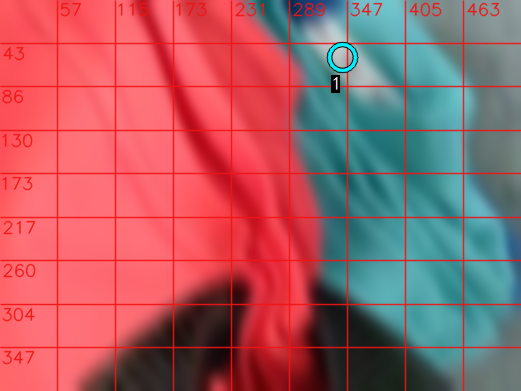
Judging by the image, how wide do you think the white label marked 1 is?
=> 1.1 centimetres
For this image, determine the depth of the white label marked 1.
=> 19.7 centimetres
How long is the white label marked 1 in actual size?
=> 3.4 centimetres
